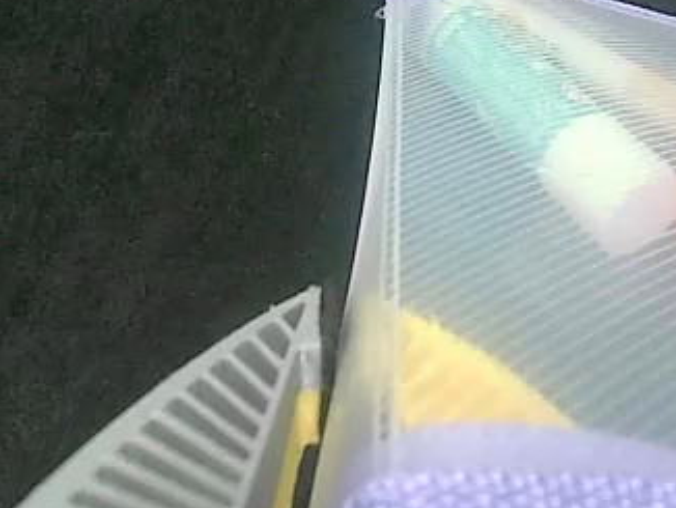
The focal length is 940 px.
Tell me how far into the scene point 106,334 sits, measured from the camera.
26.6 cm from the camera.
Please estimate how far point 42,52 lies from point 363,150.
They're about 8.8 cm apart.
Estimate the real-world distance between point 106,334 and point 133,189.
4.0 cm or so.
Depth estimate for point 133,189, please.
Somewhere near 26.1 cm.
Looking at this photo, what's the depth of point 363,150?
Looks like 26.4 cm.
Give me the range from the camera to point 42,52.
The camera is 25.5 cm from point 42,52.
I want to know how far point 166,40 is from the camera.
Estimated at 25.7 cm.
